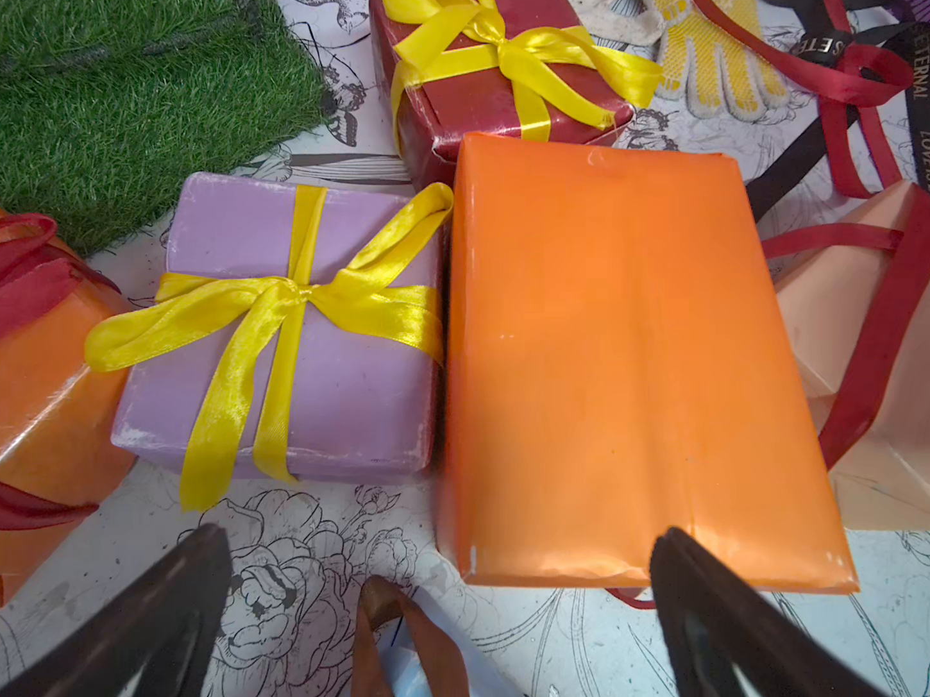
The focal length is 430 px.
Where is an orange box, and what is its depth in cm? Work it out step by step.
Position in the image: (627, 414)
Endpoints: (646, 585), (658, 151)
Apparent size = √((658 - 646)² + (585 - 151)²) = 434 px
Actual size ≈ 17.3 cm
Distance from the camera = focal length · actual size / apparent size = 430 · 17.3 / 434 = 17.1 cm
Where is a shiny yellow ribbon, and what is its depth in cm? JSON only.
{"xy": [418, 0], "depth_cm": 25.7}
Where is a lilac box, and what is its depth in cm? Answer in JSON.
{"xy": [367, 382], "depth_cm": 19.0}
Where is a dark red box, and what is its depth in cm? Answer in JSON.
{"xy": [465, 104], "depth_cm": 25.7}
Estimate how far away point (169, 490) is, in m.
0.238
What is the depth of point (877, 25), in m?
0.417
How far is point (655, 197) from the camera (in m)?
0.199
